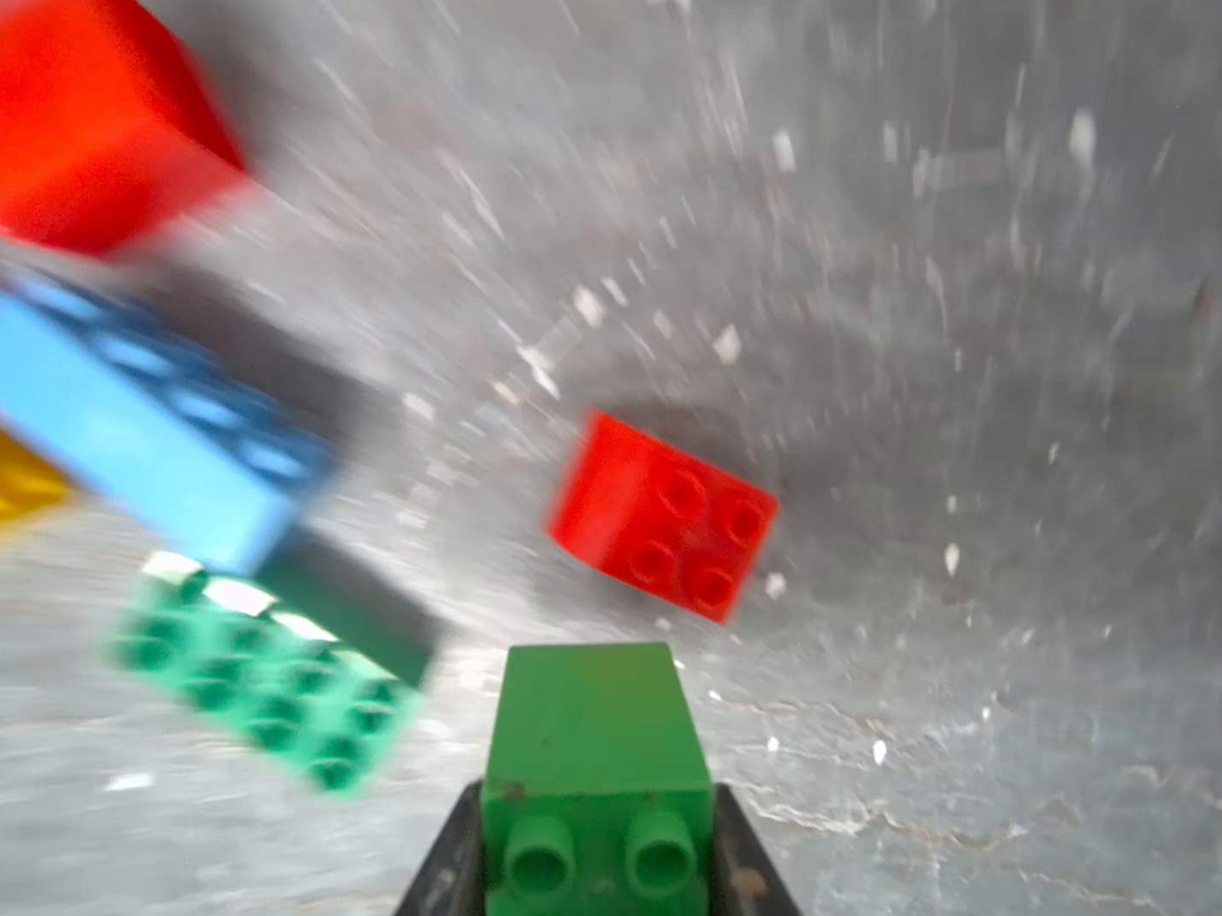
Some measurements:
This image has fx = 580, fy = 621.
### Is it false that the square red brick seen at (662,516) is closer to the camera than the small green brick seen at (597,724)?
yes

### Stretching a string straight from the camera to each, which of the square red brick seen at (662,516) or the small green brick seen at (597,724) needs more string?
the square red brick

